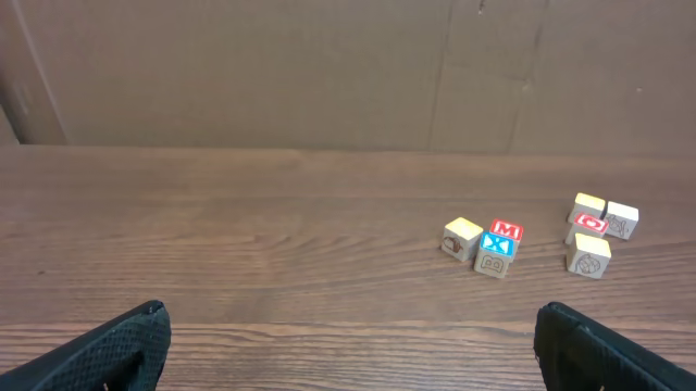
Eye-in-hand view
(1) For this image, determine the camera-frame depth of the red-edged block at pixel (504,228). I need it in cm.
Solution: 37.1 cm
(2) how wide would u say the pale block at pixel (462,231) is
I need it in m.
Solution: 0.035 m
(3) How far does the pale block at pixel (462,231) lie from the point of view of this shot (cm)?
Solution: 36.3 cm
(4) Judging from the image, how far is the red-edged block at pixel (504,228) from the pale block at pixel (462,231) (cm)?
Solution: 4.7 cm
